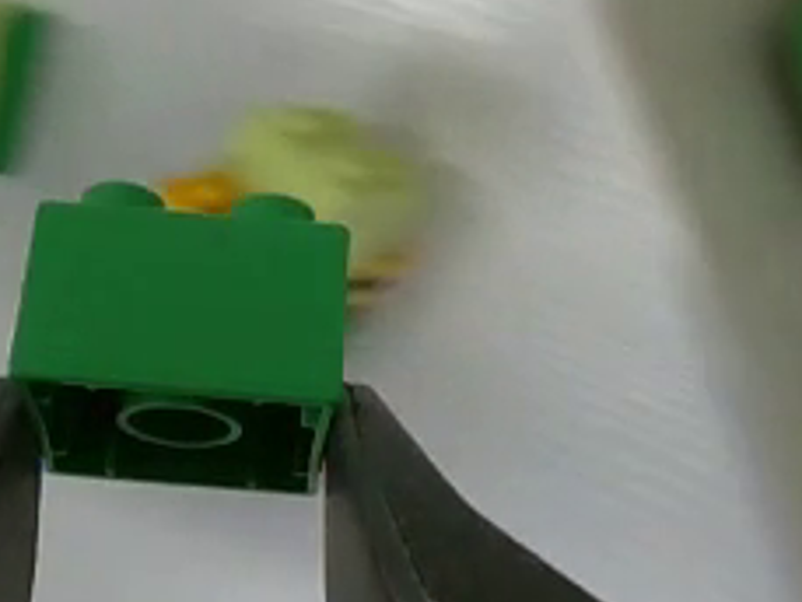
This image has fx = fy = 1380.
1. How wide is the dark green lego at (176,355), so I know how far to open the claw?
A. 0.03 m B. 0.06 m
A.
2. Give me the depth of the dark green lego at (176,355).
A. 0.13 m B. 0.07 m
A.
